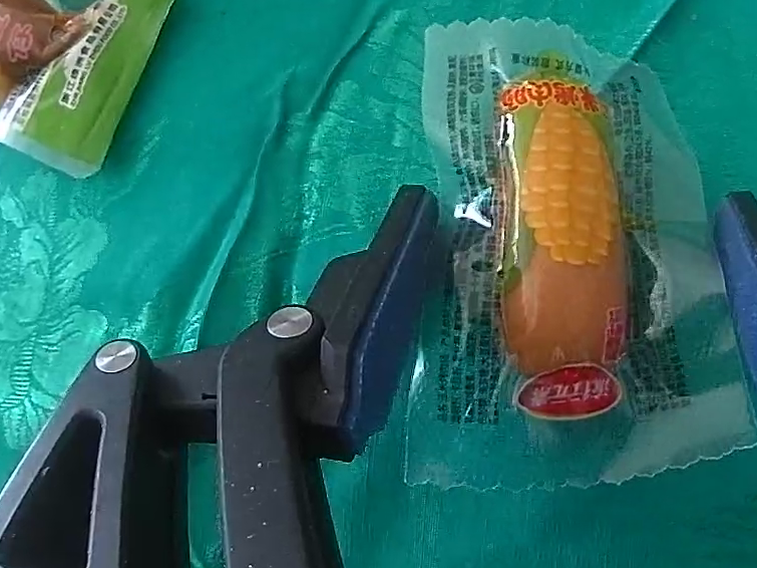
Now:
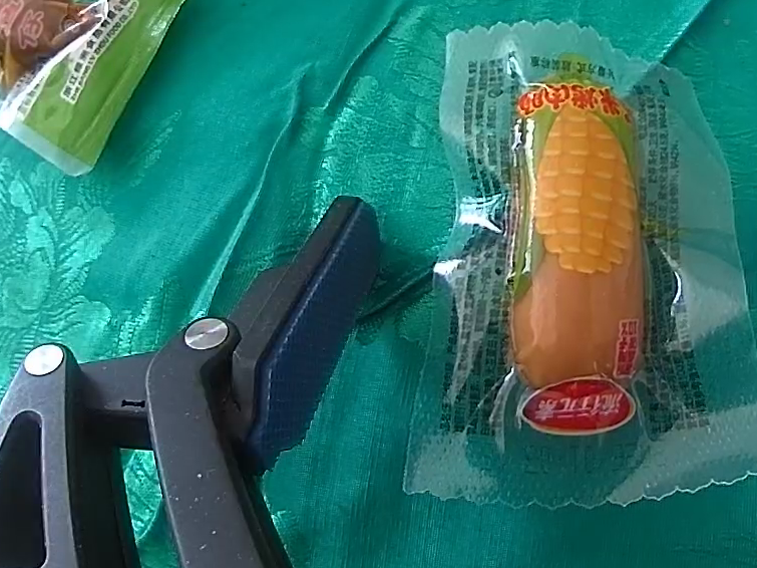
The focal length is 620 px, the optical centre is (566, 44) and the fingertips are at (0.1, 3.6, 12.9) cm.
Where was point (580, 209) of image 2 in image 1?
[568, 203]
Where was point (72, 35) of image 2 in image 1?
[64, 44]
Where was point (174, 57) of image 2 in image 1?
[161, 64]
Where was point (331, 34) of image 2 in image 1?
[311, 39]
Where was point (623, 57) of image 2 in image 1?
[595, 54]
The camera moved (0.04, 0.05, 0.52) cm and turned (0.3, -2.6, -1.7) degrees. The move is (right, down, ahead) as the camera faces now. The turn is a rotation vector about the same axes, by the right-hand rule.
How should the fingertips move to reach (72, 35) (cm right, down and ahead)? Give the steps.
In image 1: (64, 44)
Lens distortion: too large to triangulate
Depth by eye ≈ 13.8 cm
Right of the camera ≈ -14.4 cm
Down from the camera ≈ -0.3 cm
From the fingertips = (right, down, depth) - fingertips = (-14.4, -0.3, 13.8) - (0.1, 3.6, 12.9) = (-14.5, -3.9, 0.9) cm
Between the fingers? no
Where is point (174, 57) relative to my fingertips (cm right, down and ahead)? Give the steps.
In image 1: (161, 64)
Lens distortion: too large to triangulate
Depth by eye ≈ 15.0 cm
Right of the camera ≈ -11.1 cm
Down from the camera ≈ 0.4 cm
From the fingertips = (right, down, depth) - fingertips = (-11.1, 0.4, 15.0) - (0.1, 3.6, 12.9) = (-11.2, -3.2, 2.1) cm
Between the fingers? no
